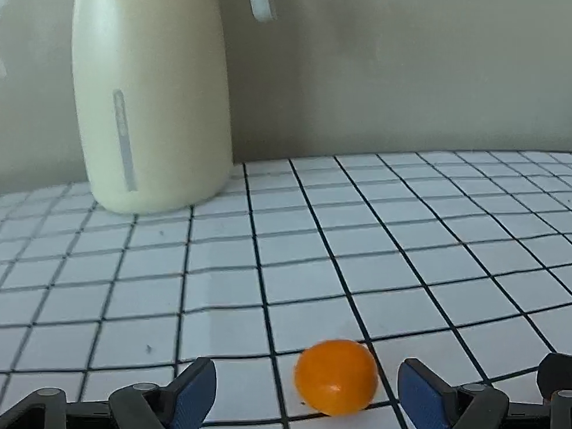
Which way should the camera turn, right or left, for the cream thermos jug to still be visible after whatever is at the centre of the current view has left the frame?
Answer:
left
Suppose the gripper picks items starting from the bottom of the frame and working up. Which of the small round orange fruit located at (335,375) or the cream thermos jug does it pick first?
Answer:
the small round orange fruit
Suppose the small round orange fruit located at (335,375) and the cream thermos jug switched positions. On which side of the small round orange fruit located at (335,375) would the cream thermos jug then be, left or right?
Answer:
right
If rows were numbered upward starting from the bottom edge, which of the small round orange fruit located at (335,375) or the cream thermos jug would be in a higher-numbered row?
Answer:
the cream thermos jug
